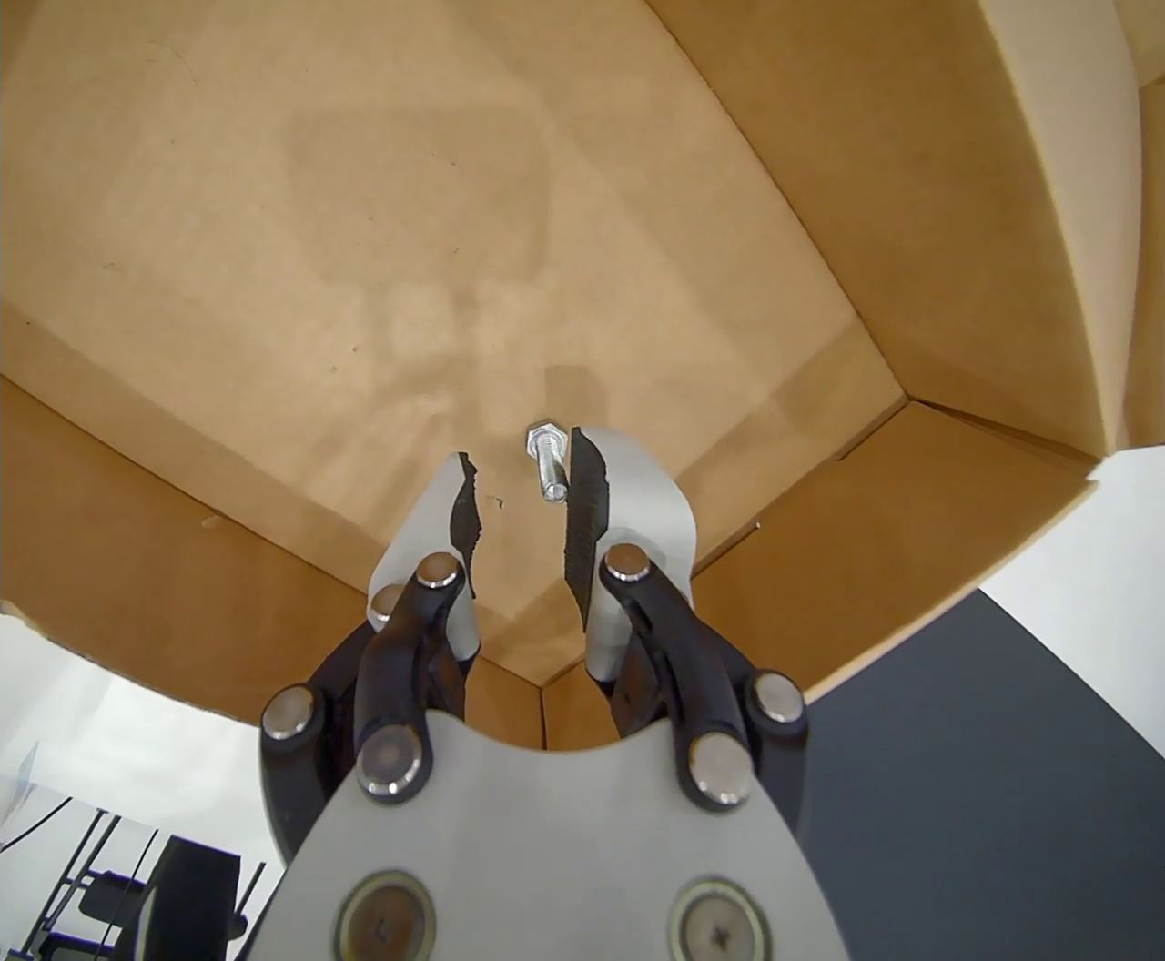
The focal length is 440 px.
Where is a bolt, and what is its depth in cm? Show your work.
Location: (549, 466)
Edges: (547, 421), (547, 501)
Size in the image = 501 - 421 = 80 px
True size ≈ 2.7 cm
Distance = focal length × true size / size in the image = 440 × 2.7 / 80 = 14.8 cm
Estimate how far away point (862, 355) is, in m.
0.15
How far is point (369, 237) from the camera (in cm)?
12.4
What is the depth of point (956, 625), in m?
0.63
